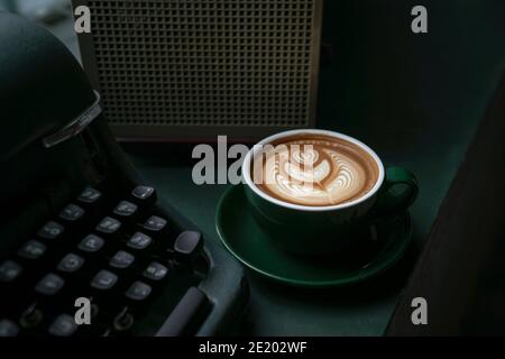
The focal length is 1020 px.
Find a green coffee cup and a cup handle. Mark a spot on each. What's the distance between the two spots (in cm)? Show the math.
Green coffee cup: pixel (328, 217), depth ≈ 74.9 cm
Cup handle: pixel (396, 192), depth ≈ 79.9 cm
Gap across the image ≈ 6.0 cm
Depth gap = 79.9 − 74.9 = 5.0 cm
Total distance = √(gap across the image² + depth gap²) = √(6.0² + 5.0²) = 7.8 cm
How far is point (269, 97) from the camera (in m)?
0.846
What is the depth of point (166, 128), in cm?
86.7
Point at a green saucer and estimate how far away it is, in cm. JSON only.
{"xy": [308, 268], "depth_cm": 78.2}
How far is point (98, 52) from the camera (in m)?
0.825
